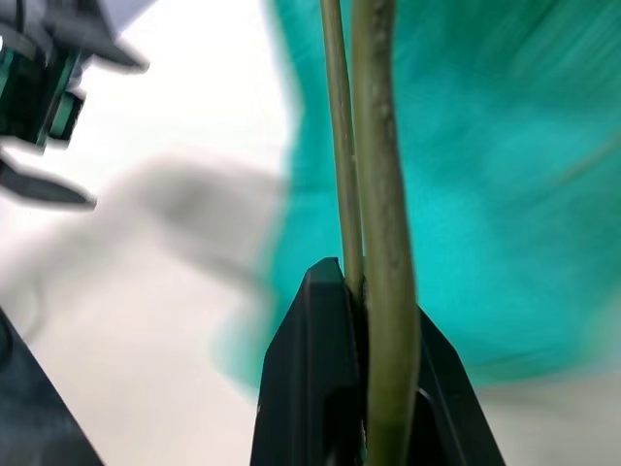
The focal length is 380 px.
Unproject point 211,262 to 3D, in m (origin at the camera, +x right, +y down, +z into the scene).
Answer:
(-0.070, 0.021, 0.280)

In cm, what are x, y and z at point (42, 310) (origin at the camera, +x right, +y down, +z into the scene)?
(-21.0, 6.1, 30.1)

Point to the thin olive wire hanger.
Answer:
(382, 194)

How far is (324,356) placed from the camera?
6.2 cm

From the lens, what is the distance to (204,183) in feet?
1.077

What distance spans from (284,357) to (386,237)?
1.04 inches

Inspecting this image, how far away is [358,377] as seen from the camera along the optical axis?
0.060 meters

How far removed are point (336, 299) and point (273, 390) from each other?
0.063 feet

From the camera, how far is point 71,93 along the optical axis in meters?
0.236

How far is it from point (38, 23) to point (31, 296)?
8.18 inches

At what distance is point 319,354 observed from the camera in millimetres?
62

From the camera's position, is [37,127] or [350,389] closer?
[350,389]

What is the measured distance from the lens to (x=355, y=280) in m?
0.078

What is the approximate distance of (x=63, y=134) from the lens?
242 mm

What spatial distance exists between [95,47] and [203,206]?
131 mm

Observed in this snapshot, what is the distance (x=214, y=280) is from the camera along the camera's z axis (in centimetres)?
27.1
